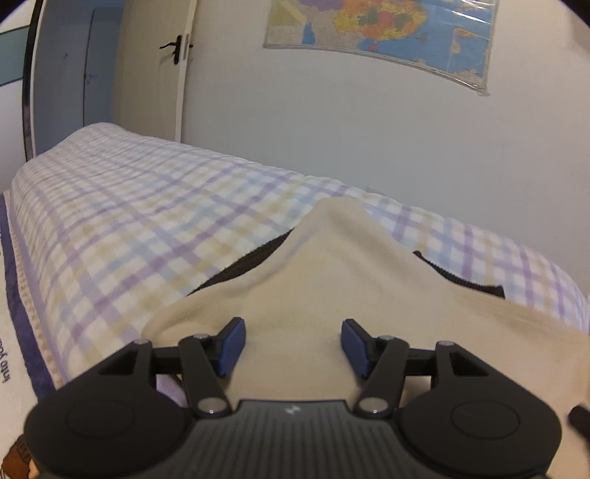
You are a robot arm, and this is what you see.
distance from camera to the point at x=350, y=35 (millimeters):
832
true distance the point at x=482, y=367 to the point at x=350, y=35 (millimeters):
1231
nearer the camera, the point at x=482, y=367 or the point at x=494, y=404:
point at x=494, y=404
measured depth of the point at x=229, y=289 (millimeters):
171
distance from camera to the point at x=76, y=123 (millimeters):
2068
